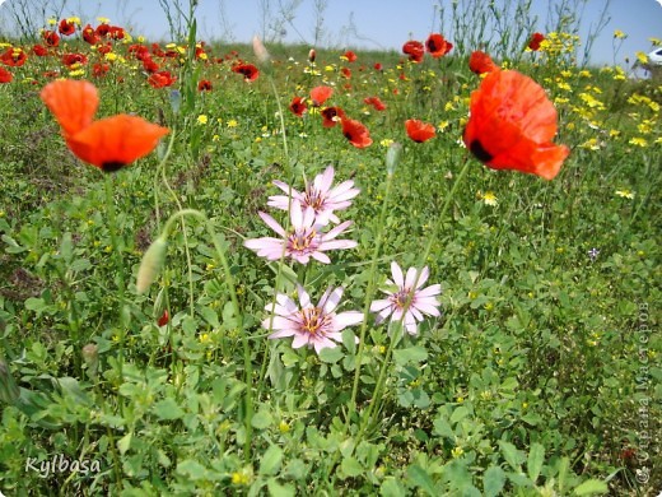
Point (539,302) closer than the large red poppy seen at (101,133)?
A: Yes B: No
B: No
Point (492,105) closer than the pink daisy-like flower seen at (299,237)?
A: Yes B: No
A: Yes
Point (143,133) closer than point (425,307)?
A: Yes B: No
A: Yes
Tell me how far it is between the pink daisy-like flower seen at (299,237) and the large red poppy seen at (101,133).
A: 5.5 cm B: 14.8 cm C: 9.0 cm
B: 14.8 cm
